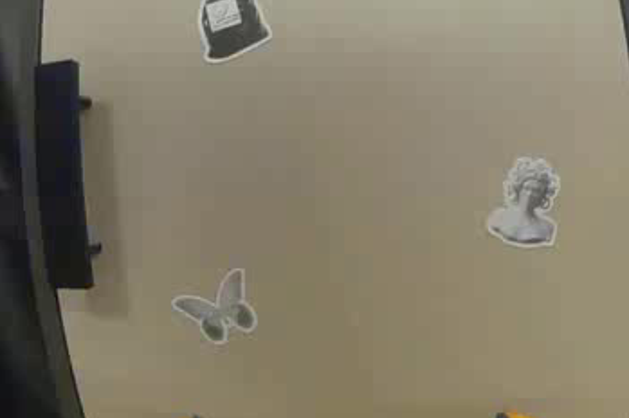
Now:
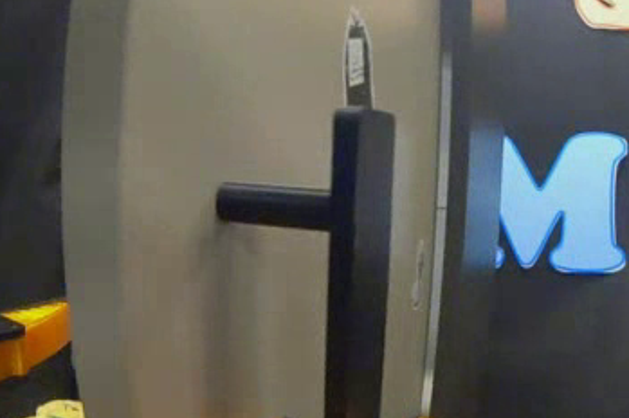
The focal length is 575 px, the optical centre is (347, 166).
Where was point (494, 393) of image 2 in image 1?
hidden
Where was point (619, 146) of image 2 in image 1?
hidden
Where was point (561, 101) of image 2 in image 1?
hidden
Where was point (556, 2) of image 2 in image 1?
out of view
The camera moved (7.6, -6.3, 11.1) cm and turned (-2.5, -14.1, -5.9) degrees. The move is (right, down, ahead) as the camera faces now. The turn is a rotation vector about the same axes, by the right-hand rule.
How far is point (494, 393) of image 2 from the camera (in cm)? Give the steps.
Match in image 1: hidden, so can't triangulate
Depth by eye ~ 89.4 cm
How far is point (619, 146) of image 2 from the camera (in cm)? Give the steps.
Match in image 1: hidden, so can't triangulate
Depth by eye ~ 95.7 cm
